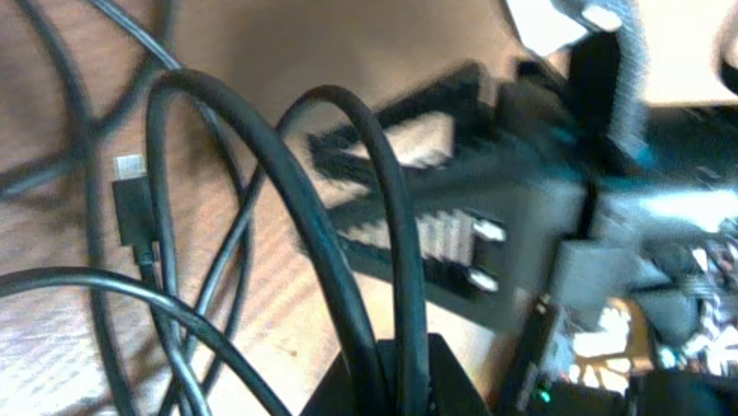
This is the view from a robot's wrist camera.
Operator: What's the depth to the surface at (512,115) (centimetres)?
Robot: 16 centimetres
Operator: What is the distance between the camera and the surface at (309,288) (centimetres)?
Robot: 24 centimetres
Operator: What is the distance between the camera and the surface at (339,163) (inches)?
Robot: 8 inches
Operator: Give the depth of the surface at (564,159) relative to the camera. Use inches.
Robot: 5 inches
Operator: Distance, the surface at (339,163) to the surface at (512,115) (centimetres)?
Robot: 7 centimetres
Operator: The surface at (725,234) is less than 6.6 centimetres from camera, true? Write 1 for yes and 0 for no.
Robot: 0
